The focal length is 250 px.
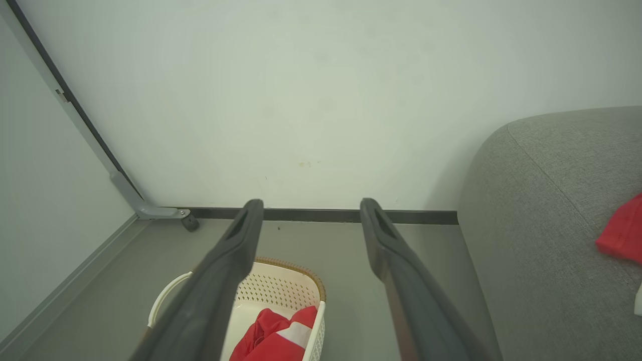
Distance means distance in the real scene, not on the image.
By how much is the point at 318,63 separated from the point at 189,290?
52.2 centimetres

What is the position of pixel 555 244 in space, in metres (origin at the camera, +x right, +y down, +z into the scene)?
(0.246, 0.048, 0.250)

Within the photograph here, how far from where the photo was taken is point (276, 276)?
49.9 cm

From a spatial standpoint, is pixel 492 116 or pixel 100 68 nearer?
pixel 492 116

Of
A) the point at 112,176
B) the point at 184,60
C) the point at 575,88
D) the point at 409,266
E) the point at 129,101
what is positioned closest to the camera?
the point at 409,266

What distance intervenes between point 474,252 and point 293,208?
487 millimetres

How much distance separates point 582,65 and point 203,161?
2.853ft

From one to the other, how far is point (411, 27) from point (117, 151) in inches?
35.37

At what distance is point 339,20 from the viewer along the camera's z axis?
0.441 metres

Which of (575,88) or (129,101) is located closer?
(575,88)

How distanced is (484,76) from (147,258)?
1001 millimetres

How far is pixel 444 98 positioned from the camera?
0.484 metres

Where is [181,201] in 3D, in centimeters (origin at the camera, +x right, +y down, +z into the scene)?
(-49.4, 0.7, 84.5)

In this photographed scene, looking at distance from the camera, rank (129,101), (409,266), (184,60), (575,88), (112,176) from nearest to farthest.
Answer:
(409,266) → (575,88) → (184,60) → (129,101) → (112,176)

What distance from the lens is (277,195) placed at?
2.415 feet

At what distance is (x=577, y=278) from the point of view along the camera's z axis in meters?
0.218

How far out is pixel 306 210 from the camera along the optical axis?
29.39 inches

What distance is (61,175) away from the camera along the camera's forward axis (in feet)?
2.069

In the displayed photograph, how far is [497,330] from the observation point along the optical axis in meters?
0.345

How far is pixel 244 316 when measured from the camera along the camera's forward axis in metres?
0.555

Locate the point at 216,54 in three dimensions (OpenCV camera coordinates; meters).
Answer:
(-0.230, -0.316, 0.522)

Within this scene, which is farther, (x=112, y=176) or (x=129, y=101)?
(x=112, y=176)

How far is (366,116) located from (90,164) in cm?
81.1
